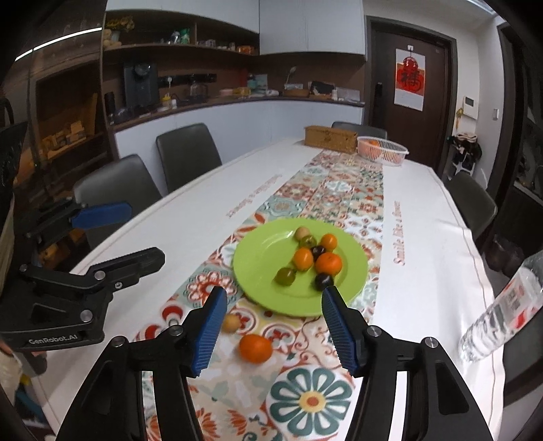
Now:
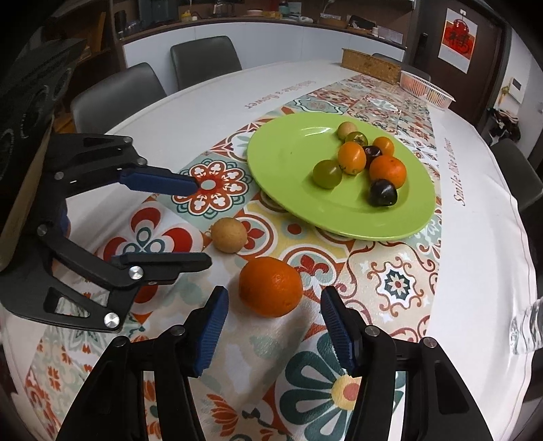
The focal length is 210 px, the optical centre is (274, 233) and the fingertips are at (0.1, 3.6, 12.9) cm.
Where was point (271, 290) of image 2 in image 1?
[257, 348]
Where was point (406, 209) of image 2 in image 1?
[343, 287]
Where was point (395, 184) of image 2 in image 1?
[332, 274]
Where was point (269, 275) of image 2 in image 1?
[255, 341]
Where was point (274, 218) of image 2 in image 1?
[255, 308]
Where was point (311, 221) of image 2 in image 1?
[277, 310]
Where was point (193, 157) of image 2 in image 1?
[196, 267]
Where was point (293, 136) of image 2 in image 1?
[264, 244]
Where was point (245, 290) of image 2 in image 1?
[243, 351]
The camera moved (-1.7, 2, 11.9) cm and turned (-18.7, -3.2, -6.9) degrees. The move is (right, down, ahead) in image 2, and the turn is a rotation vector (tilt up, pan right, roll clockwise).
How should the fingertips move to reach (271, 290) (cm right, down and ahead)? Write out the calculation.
In image 1: (257, 348)
Lens distortion: too large to triangulate
Depth ≈ 10.9 cm
Right of the camera = (x - centre x) * depth / focal length = (271 - 274) * 10.9 / 210 = -0.2 cm
Down from the camera = (y - centre y) * depth / focal length = (290 - 233) * 10.9 / 210 = 3.0 cm
From the fingertips = (right, down, depth) - fingertips = (-0.2, 3.0, 10.9) - (0.1, 3.6, 12.9) = (-0.3, -0.6, -2.0) cm
Is that point where the fingertips would close? maybe
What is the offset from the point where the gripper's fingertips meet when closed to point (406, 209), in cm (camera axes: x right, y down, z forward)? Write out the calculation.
In image 1: (343, 287)
Lens distortion: too large to triangulate
Depth ≈ 17.3 cm
Right of the camera ≈ 12.7 cm
Down from the camera ≈ -2.3 cm
From the fingertips = (right, down, depth) - fingertips = (12.7, -2.3, 17.3) - (0.1, 3.6, 12.9) = (12.6, -5.9, 4.4) cm
Is that point where the fingertips would close? no
